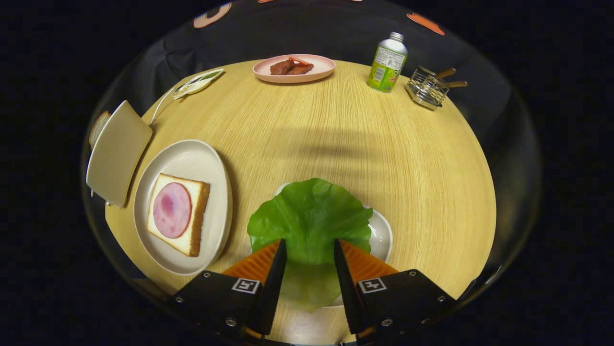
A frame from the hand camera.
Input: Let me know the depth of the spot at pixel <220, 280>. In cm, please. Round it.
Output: I'd say 6 centimetres.
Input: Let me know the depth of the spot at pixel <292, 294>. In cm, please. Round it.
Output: I'd say 11 centimetres.
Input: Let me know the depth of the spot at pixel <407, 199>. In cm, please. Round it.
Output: I'd say 17 centimetres.
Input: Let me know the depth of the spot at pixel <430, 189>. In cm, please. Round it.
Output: I'd say 17 centimetres.
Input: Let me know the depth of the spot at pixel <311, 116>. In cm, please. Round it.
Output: I'd say 22 centimetres.
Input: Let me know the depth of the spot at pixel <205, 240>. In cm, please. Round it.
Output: I'd say 14 centimetres.
